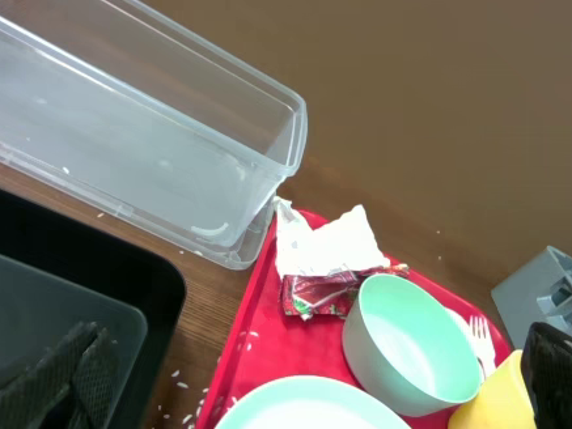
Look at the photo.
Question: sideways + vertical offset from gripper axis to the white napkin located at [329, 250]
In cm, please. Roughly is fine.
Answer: right: 1cm / down: 15cm

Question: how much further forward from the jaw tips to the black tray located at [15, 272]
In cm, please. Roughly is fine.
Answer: about 14cm

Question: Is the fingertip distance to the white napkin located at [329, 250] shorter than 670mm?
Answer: yes

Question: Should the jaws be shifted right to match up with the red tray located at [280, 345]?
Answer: no

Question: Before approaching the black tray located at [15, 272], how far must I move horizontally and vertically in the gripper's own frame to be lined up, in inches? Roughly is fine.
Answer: left: 7in / down: 3in

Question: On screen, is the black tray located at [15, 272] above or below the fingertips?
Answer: above

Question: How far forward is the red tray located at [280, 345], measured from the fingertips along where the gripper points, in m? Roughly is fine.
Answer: about 0.17m

